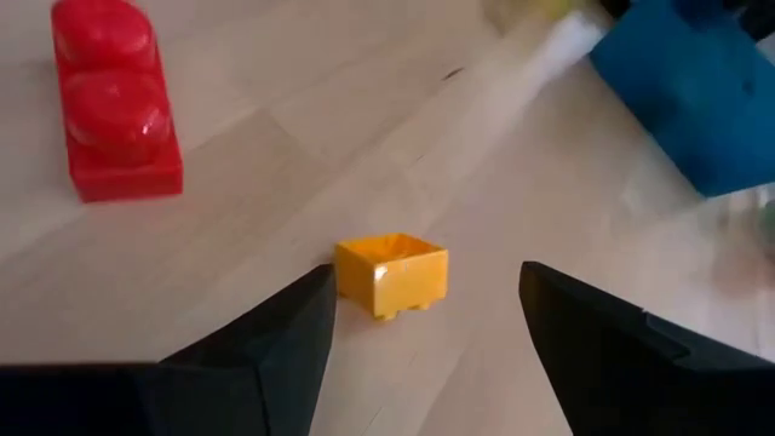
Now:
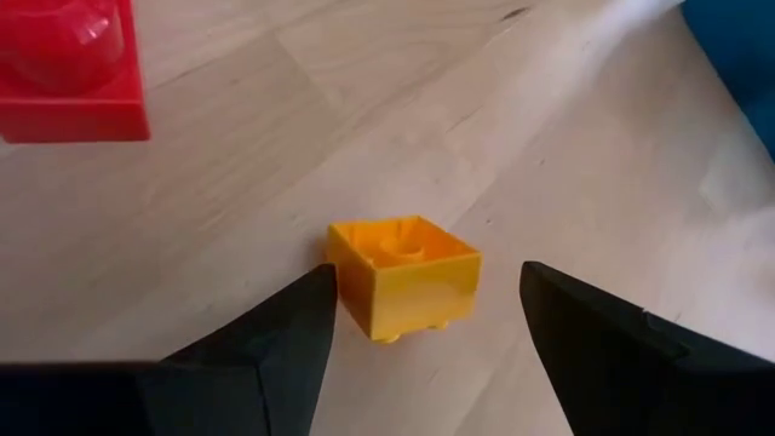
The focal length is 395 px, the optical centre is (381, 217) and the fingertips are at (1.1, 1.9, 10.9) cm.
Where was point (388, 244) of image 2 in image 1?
[380, 250]
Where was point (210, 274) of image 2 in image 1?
[238, 288]
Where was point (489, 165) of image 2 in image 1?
[445, 191]
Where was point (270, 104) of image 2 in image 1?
[269, 161]
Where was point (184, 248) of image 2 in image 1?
[217, 271]
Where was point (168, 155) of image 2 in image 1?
[197, 204]
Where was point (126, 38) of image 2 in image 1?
[171, 126]
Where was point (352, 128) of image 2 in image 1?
[334, 174]
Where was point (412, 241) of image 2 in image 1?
[397, 248]
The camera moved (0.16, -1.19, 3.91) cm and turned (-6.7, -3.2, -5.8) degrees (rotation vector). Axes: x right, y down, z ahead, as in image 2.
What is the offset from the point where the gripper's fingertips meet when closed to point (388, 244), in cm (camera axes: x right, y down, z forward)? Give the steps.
In image 1: (380, 250)
Lens distortion: small
Without the rotation = (380, 250) rotated by (6.7, 3.2, 5.8) degrees = (401, 205)
Parallax in y = 205 - 244 = -39 px
Pixels from centre = 205 - 217 = -12 px
Depth = (focal length * move down - pixels from centre * move ahead) / parallax = (395 * (-1.19) - (-12) * 3.91) / (-39) = (-470.05 - (-46.92)) / (-39) = -423.13 / (-39) = 10.8 cm
Right of the camera = (x - centre x) * depth / focal length = (388 - 381) * 10.8 / 395 = 0.2 cm
Down from the camera = (y - centre y) * depth / focal length = (244 - 217) * 10.8 / 395 = 0.7 cm
From the fingertips = (right, down, depth) - fingertips = (0.2, 0.7, 10.8) - (1.1, 1.9, 10.9) = (-0.9, -1.2, -0.1) cm
Between the fingers? maybe
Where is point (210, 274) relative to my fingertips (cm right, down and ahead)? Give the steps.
In image 1: (238, 288)
Lens distortion: small
Without the rotation = (238, 288) rotated by (6.7, 3.2, 5.8) degrees = (260, 227)
Parallax in x = 260 - 210 = 50 px
Pixels from centre = 260 - 381 = -121 px
Depth = (focal length * move right - pixels from centre * move ahead) / parallax = (395 * 0.16 - (-121) * 3.91) / 50 = (63.2 - (-473.11)) / 50 = 536.31 / 50 = 10.7 cm
Right of the camera = (x - centre x) * depth / focal length = (210 - 381) * 10.7 / 395 = -4.6 cm
Down from the camera = (y - centre y) * depth / focal length = (274 - 217) * 10.7 / 395 = 1.5 cm
From the fingertips = (right, down, depth) - fingertips = (-4.6, 1.5, 10.7) - (1.1, 1.9, 10.9) = (-5.7, -0.4, -0.2) cm
Between the fingers? no
